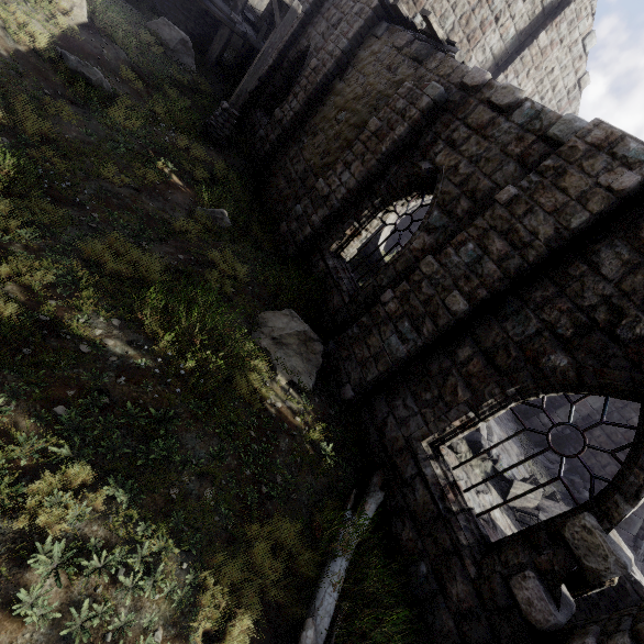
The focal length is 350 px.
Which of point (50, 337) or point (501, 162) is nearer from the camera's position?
point (50, 337)

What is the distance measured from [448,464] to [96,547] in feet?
16.1

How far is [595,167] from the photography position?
16.3 feet

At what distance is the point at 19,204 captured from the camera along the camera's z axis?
5.60 metres

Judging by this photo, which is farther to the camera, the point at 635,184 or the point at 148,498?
the point at 635,184

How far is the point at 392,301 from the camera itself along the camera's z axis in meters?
6.74

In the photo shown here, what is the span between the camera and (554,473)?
1460cm

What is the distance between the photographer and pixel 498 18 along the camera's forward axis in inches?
467

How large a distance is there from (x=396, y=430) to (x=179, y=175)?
8717mm

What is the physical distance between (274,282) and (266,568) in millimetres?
5516

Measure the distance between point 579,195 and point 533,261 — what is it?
3.54 ft

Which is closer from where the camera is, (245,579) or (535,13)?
(245,579)

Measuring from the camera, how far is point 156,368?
467 cm

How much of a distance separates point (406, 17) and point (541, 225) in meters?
8.25

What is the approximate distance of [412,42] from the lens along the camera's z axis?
30.6 feet

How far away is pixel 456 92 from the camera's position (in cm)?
770

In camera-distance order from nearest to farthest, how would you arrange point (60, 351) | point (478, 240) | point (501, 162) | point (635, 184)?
point (60, 351)
point (635, 184)
point (478, 240)
point (501, 162)

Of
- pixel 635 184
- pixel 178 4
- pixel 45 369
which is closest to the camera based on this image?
pixel 45 369

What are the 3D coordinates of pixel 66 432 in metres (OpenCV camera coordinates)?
(-2.49, 1.08, 3.47)

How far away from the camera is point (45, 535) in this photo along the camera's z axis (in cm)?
286

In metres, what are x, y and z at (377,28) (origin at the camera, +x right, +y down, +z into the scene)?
(1.67, -8.79, 10.59)

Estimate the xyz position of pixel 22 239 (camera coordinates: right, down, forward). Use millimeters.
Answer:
(-4227, -1168, 5064)

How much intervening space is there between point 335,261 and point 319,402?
154 inches
